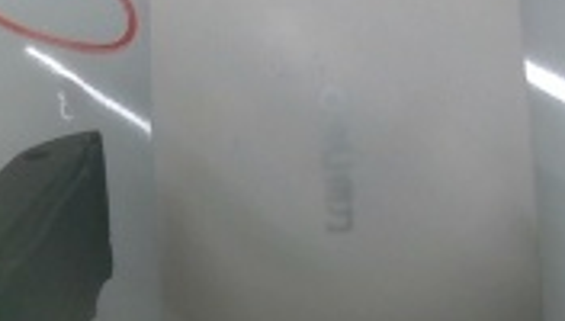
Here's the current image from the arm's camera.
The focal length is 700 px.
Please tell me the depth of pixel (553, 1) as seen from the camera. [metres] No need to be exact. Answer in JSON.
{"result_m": 0.14}
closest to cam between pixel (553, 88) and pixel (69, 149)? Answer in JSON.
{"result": "pixel (69, 149)"}
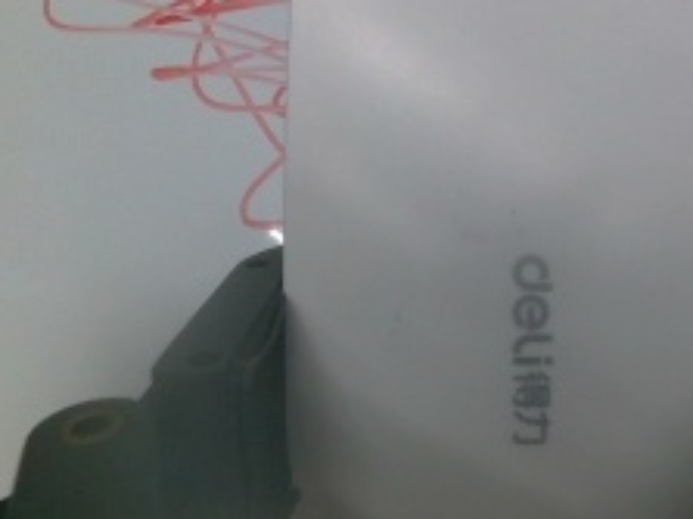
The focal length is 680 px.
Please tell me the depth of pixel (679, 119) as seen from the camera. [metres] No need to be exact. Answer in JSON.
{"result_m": 0.08}
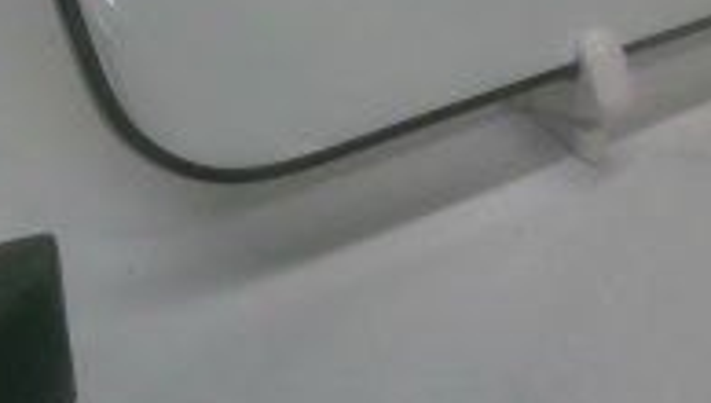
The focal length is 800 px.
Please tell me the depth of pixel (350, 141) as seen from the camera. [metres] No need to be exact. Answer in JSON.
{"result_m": 0.18}
